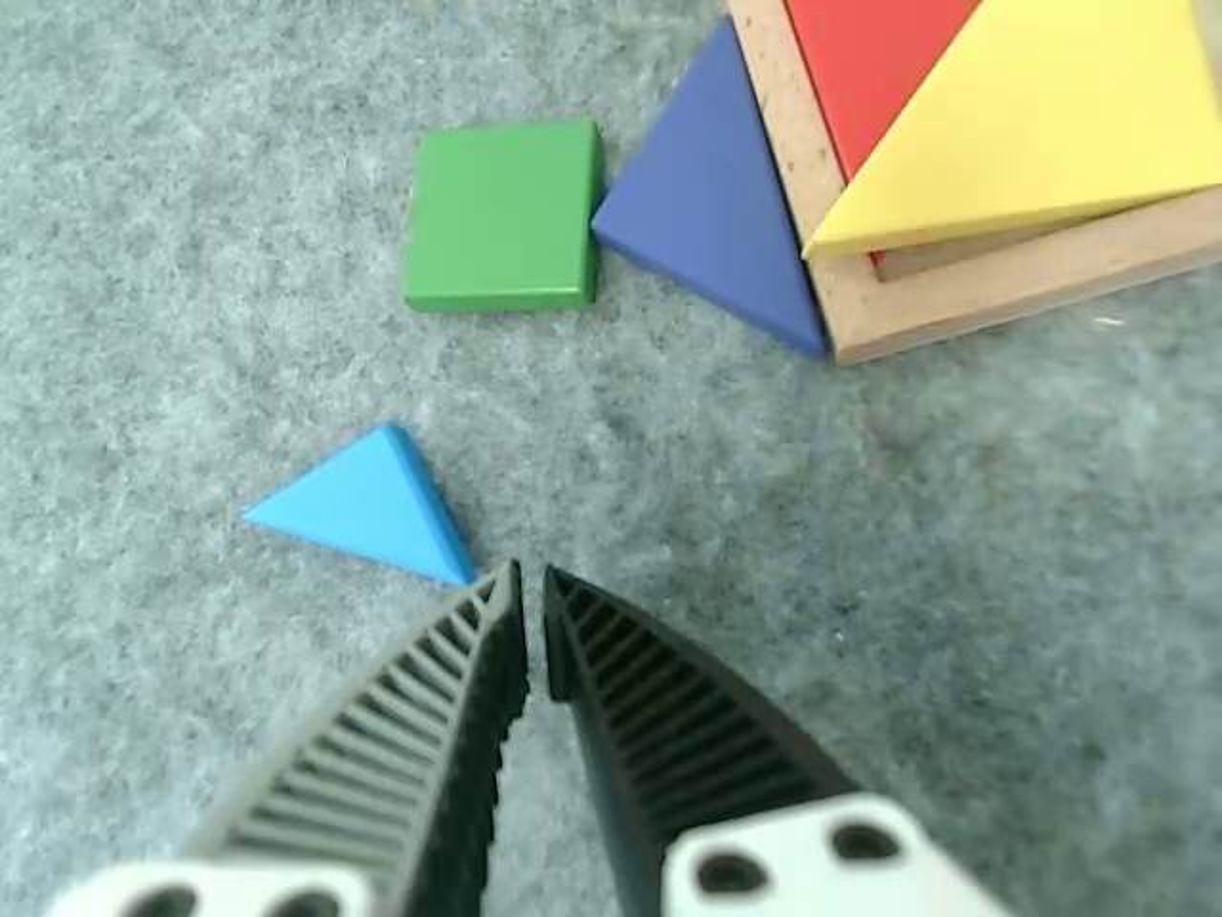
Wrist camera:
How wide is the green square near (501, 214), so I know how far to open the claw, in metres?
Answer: 0.040
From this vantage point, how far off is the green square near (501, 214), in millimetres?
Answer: 175
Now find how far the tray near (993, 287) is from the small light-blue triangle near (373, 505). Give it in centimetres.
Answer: 12.0
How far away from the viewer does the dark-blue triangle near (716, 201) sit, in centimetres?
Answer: 16.4
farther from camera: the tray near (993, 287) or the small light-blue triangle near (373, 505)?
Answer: small light-blue triangle
